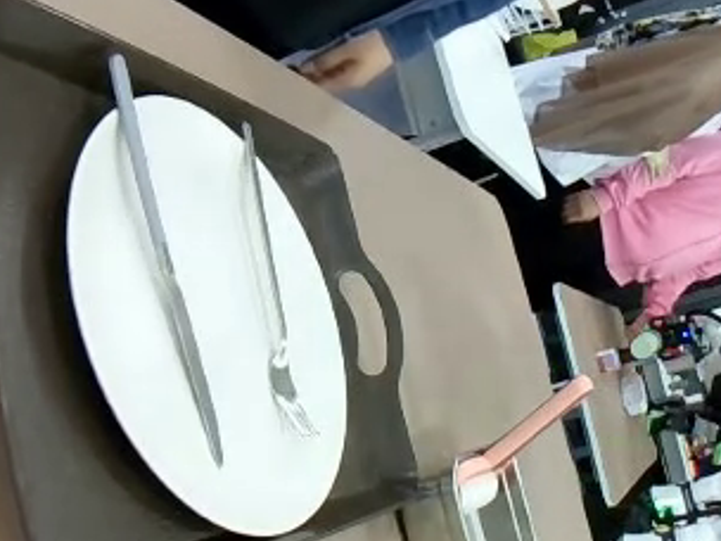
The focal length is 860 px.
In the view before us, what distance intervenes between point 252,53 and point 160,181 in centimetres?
22.8

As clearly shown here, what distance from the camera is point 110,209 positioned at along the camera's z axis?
0.42 m

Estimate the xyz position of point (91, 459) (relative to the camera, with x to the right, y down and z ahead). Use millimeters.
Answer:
(-126, 85, 380)

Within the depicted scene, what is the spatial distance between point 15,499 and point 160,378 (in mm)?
111

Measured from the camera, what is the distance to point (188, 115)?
51.1cm

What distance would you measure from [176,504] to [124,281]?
0.380 ft

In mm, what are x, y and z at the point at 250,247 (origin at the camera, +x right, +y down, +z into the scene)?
(-70, -15, 548)

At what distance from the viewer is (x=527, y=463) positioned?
1018 mm

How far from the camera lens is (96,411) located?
1.294 feet

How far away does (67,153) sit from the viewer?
1.417ft

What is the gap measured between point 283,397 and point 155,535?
0.15 meters

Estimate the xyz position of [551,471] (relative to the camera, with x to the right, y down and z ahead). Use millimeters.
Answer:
(255, 269, 1119)

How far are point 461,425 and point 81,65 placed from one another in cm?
54.4

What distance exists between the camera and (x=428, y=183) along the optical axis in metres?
1.00

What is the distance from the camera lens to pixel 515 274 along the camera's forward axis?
1.27 meters

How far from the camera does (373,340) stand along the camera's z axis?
2.353ft

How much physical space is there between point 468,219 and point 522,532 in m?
0.46

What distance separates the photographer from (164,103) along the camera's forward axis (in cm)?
49.1
